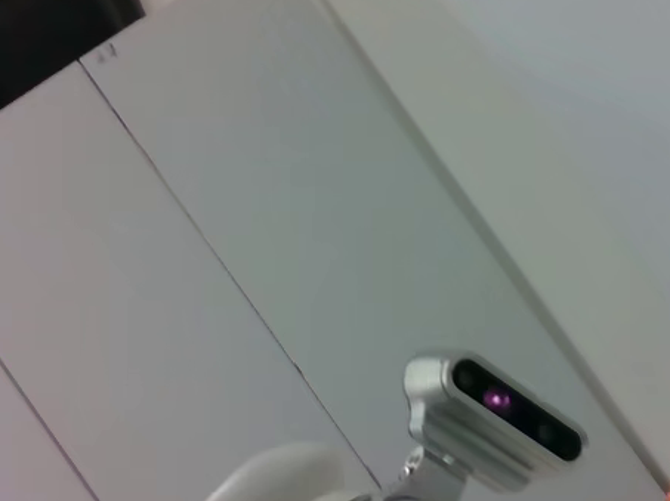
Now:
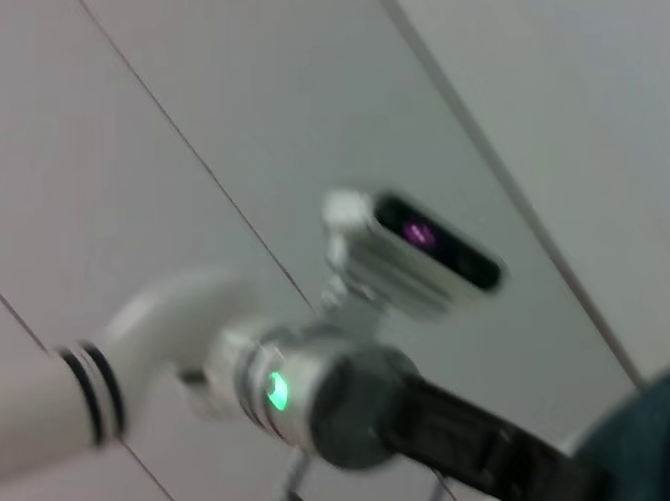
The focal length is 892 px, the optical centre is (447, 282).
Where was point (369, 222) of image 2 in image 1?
[447, 387]
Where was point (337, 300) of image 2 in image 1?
[419, 471]
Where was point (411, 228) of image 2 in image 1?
[492, 396]
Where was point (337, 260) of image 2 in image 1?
[418, 429]
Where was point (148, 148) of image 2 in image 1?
[247, 356]
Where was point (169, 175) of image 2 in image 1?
[265, 381]
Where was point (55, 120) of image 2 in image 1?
[165, 332]
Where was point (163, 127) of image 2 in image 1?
[262, 337]
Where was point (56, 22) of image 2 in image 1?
[173, 245]
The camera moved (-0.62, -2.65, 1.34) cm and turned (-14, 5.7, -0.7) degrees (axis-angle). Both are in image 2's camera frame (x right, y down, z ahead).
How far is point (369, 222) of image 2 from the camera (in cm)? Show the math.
Same point in image 1: (447, 387)
Lens distortion: small
With the camera's turn undone = (447, 387) rotated by (14, -5.7, 0.7) degrees = (358, 167)
Shift in y = 167 - 222 = -55 px
Pixels from centre = 167 - 282 = -115 px
Depth = (focal length * move down - pixels from centre * move ahead) / shift = (892 * (-2.65) - (-115) * 1.34) / (-55) = (-2363.8 - (-154.1)) / (-55) = -2209.7 / (-55) = 40.2 cm
